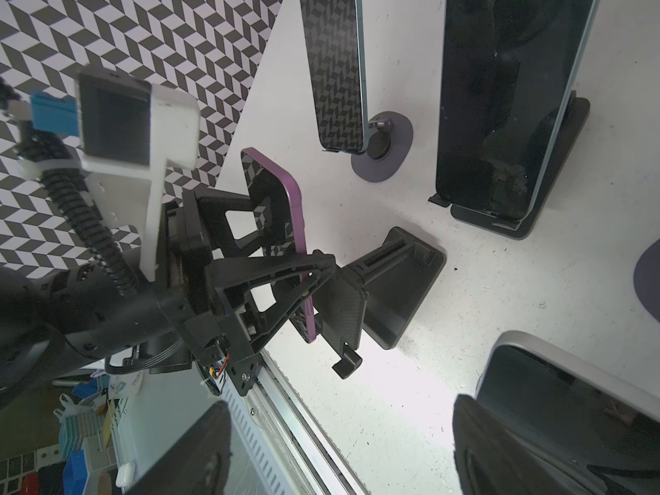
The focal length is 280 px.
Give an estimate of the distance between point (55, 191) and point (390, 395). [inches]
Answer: Around 11.9 inches.
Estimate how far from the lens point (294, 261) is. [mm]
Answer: Around 172 millimetres.
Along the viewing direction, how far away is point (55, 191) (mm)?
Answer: Around 120 millimetres.
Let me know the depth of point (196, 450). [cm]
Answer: Around 7.0 centimetres.
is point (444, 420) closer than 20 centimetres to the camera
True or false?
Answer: False.
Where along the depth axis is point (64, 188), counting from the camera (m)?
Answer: Around 0.122 metres.
